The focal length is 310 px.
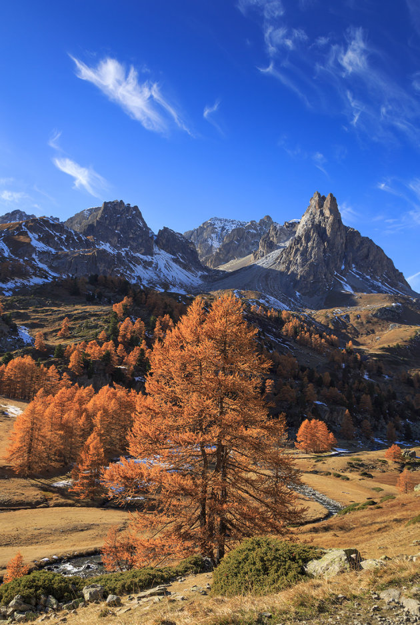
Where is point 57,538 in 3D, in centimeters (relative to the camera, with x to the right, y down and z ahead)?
(-1476, 2184, 2956)

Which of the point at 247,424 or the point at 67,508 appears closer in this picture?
the point at 247,424

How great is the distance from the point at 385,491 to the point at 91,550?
48.9m

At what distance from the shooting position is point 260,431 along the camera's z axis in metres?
12.6

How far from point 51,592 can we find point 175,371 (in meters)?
11.3

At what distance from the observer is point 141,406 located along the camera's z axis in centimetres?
1414

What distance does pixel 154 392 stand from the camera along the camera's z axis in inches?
545

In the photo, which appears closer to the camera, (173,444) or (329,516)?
(173,444)

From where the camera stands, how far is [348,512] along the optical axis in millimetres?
37406

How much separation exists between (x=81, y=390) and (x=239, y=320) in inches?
2629

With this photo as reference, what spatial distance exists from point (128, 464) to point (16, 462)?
3918 cm

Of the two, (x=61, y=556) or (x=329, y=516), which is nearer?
(x=61, y=556)

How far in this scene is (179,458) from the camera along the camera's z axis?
13.2m

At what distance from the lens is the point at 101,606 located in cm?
1034

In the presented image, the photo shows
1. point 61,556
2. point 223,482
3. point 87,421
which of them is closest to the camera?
point 223,482

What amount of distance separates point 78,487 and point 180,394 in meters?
35.7

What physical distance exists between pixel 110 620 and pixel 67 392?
63449 mm

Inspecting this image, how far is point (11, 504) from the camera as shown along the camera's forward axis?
3469 centimetres

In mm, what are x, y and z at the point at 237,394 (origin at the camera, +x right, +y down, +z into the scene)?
(1234, 3762, 14000)

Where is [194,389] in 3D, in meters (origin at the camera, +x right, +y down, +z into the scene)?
(-0.68, 3.32, 13.22)

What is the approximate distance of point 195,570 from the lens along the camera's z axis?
13055mm

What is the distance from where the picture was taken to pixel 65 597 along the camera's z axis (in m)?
13.6

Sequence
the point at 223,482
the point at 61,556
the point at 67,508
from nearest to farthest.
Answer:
the point at 223,482, the point at 61,556, the point at 67,508
